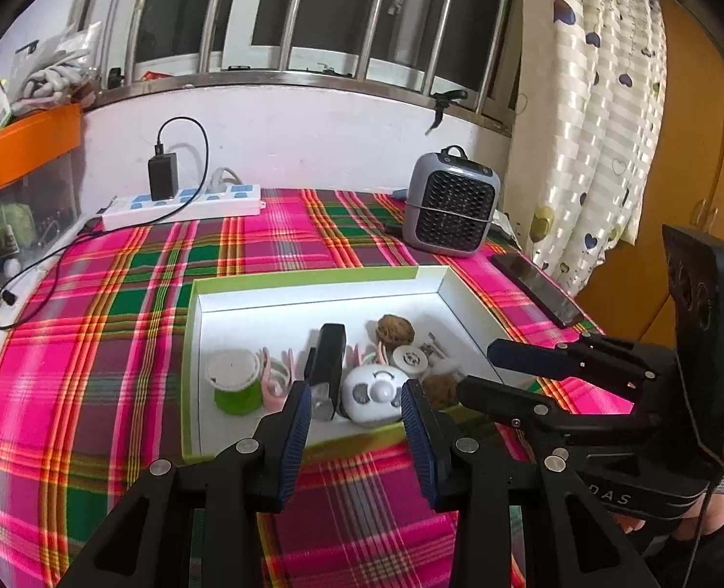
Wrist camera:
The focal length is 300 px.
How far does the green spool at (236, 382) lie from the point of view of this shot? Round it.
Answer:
0.15 m.
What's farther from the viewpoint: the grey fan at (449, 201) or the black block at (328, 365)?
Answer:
The grey fan.
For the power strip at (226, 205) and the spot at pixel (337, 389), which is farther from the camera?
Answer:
The power strip at (226, 205).
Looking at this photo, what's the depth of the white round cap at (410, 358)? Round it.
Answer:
0.21 m.
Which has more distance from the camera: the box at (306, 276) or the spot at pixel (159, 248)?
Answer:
The spot at pixel (159, 248).
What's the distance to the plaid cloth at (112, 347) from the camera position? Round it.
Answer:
0.18 m.
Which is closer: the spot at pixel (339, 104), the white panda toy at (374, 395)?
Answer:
The white panda toy at (374, 395).
